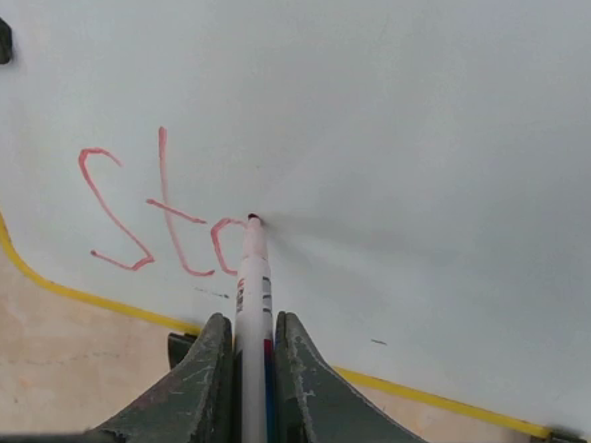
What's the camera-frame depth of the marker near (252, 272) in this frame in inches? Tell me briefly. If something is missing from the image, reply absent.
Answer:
Close to 6.4 in.
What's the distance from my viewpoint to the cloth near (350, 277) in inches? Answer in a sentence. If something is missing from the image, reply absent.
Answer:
absent
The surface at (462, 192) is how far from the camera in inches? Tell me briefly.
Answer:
6.8 in, roughly.
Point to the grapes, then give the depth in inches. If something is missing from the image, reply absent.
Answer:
absent
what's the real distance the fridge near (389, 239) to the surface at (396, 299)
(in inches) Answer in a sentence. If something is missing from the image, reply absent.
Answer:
absent
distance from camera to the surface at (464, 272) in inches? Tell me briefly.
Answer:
Approximately 7.5 in.
